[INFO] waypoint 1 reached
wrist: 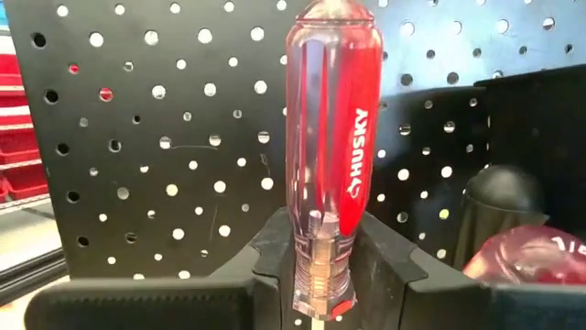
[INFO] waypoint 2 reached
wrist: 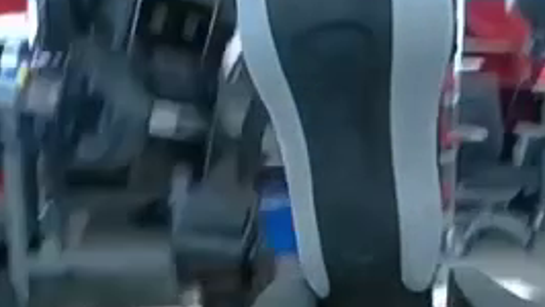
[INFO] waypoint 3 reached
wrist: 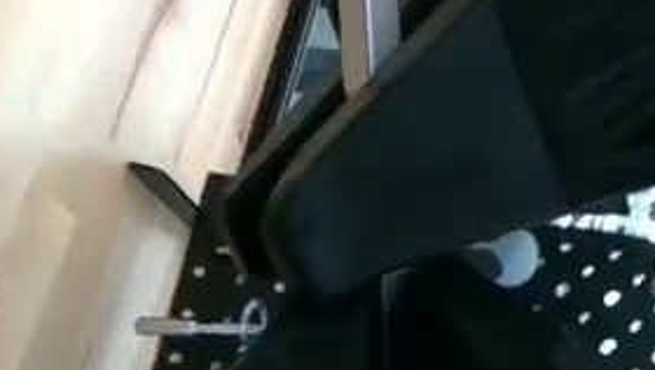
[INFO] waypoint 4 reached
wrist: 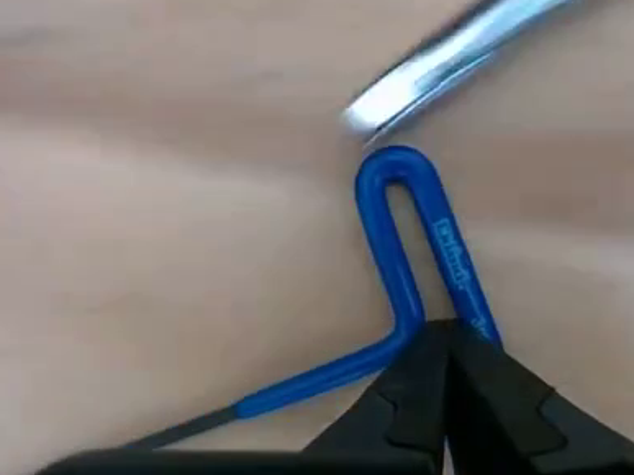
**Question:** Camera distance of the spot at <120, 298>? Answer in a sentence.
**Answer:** Relative to the camera, the spot at <120, 298> sits at a depth of 4.2 inches.

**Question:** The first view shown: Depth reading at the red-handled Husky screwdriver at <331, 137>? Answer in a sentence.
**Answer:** From the look of it, the red-handled Husky screwdriver at <331, 137> is 2.8 inches from the camera.

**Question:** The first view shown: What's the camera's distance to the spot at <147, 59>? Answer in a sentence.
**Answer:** The z-distance from the camera to the spot at <147, 59> is 5.7 inches.

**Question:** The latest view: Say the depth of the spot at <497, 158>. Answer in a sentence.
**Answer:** From where the picture was taken, the spot at <497, 158> is about 3.9 inches away.

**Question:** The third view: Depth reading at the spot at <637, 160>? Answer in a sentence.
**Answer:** The camera depth at the spot at <637, 160> is 3.8 inches.

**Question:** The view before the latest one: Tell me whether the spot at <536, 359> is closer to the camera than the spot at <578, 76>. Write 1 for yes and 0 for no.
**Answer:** 1

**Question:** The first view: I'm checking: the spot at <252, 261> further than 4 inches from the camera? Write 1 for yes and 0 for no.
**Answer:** 0

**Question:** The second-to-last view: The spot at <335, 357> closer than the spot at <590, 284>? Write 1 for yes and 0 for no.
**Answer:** 1

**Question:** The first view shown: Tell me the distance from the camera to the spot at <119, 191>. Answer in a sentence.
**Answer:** In camera coordinates, the spot at <119, 191> has a depth of 6.1 inches.

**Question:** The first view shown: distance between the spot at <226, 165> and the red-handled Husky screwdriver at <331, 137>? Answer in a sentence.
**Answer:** The distance from the spot at <226, 165> to the red-handled Husky screwdriver at <331, 137> is 3.8 inches.

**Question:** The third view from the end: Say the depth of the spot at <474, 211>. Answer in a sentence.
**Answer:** The spot at <474, 211> appears at a camera distance of 150.0 inches.

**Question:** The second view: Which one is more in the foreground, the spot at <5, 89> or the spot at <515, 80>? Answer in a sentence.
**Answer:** Between the spot at <5, 89> and the spot at <515, 80>, the one more in the foreground is the spot at <5, 89>.

